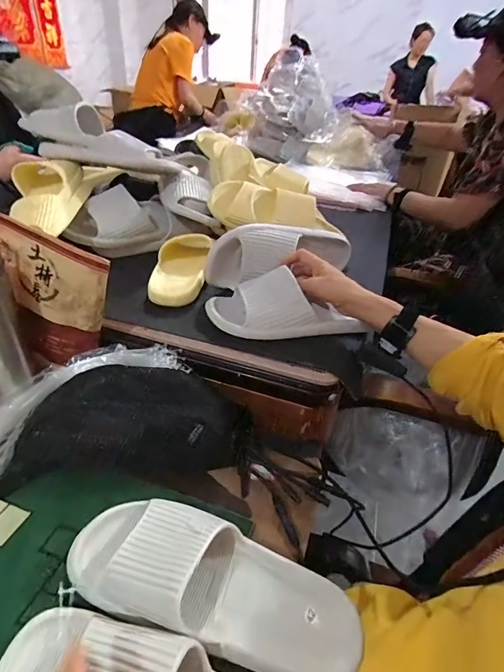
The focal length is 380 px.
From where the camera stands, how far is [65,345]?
53.6cm

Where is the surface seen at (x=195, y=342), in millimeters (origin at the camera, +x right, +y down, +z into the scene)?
(-81, 9, 534)

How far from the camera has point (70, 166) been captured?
0.705 meters

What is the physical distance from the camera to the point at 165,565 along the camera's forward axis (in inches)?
13.44

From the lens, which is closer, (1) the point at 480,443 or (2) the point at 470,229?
(1) the point at 480,443

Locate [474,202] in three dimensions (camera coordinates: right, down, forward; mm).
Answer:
(604, -362, 1022)

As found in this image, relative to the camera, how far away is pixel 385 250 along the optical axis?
1234mm

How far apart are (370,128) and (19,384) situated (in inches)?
65.28

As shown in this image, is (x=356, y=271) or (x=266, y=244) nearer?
(x=266, y=244)

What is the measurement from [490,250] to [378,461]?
2.602 ft

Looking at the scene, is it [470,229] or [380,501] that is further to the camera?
[470,229]

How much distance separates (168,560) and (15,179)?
690mm

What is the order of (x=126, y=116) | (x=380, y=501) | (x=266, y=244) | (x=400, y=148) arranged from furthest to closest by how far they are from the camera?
(x=126, y=116), (x=400, y=148), (x=380, y=501), (x=266, y=244)

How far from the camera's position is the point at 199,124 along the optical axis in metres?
2.081

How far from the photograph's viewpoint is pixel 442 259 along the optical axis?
3.911ft

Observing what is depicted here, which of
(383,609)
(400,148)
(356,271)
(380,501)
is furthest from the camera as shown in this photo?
(400,148)

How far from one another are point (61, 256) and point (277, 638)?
0.459 m

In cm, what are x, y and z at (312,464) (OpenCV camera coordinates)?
(8.2, 17.5, 51.0)

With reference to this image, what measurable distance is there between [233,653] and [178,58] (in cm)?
229.8

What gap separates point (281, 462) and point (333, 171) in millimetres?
1265

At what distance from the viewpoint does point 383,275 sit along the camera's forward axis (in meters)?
1.314

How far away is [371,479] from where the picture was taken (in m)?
0.726

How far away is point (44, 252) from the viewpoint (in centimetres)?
45.6
